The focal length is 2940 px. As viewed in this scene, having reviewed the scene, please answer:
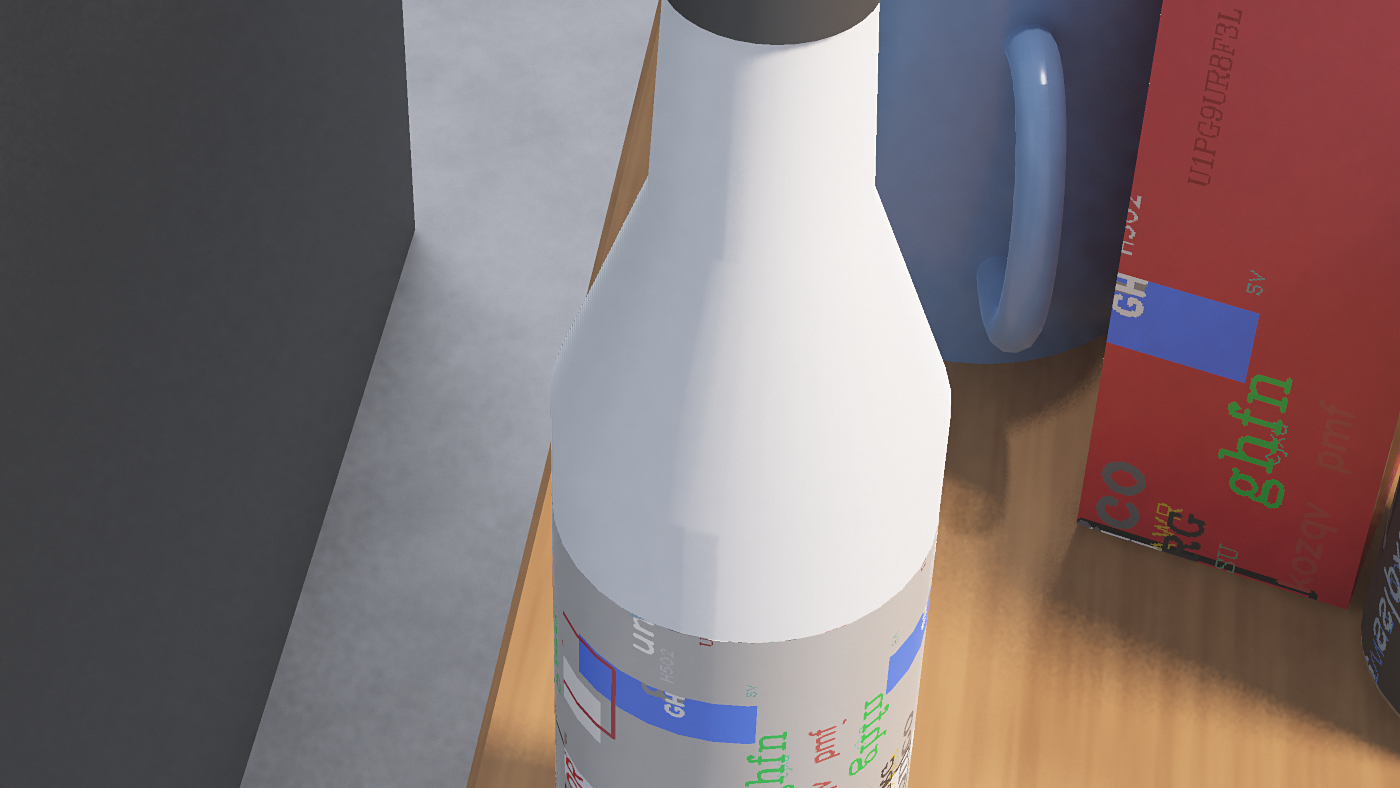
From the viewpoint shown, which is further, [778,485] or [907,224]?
[907,224]

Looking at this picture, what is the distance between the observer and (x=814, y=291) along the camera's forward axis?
405 mm

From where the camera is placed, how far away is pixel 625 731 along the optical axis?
458mm

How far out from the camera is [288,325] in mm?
1617

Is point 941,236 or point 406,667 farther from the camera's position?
point 406,667

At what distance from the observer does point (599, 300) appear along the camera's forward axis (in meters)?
0.42

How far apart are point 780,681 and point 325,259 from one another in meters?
1.28

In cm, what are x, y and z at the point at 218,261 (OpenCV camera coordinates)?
(-23.7, -6.5, 144.7)

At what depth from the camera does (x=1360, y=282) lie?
0.54 meters

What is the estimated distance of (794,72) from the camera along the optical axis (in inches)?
14.98

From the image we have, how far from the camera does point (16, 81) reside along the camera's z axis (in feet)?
3.65

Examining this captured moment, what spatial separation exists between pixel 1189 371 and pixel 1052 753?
7.9 cm

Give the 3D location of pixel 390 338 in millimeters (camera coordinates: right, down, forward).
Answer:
(-199, -36, 1888)

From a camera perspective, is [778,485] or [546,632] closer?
[778,485]

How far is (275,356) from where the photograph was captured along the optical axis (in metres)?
1.59

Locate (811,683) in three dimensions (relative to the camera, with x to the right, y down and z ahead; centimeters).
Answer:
(1.7, 4.4, 44.4)

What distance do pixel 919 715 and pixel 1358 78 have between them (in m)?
0.15

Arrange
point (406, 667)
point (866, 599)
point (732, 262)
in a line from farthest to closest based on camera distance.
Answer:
point (406, 667) → point (866, 599) → point (732, 262)

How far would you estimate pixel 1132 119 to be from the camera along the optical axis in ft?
2.00

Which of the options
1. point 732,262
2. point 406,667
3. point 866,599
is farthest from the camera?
point 406,667

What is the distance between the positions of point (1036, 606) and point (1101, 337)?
0.08 meters

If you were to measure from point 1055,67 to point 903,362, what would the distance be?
0.545ft

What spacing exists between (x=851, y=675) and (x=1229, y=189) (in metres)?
0.14
